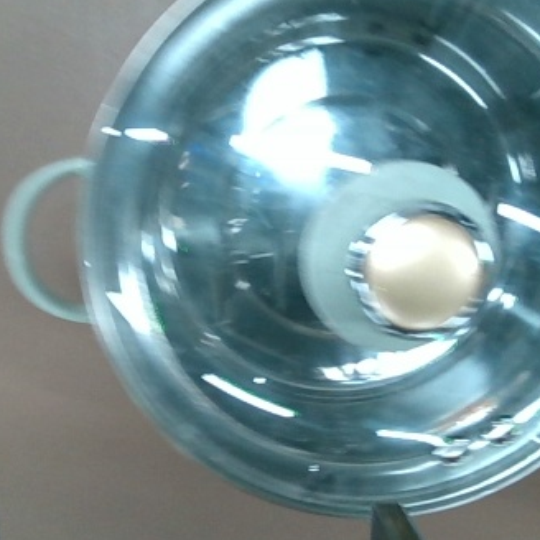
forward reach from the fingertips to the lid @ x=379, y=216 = 50mm
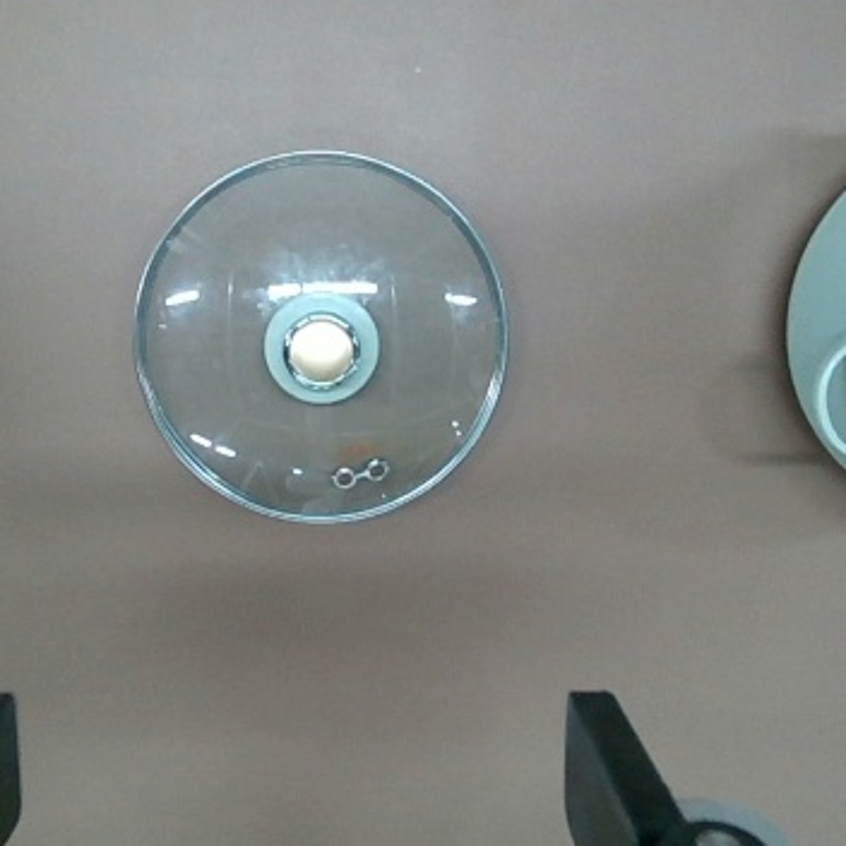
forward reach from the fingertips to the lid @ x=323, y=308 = 405mm
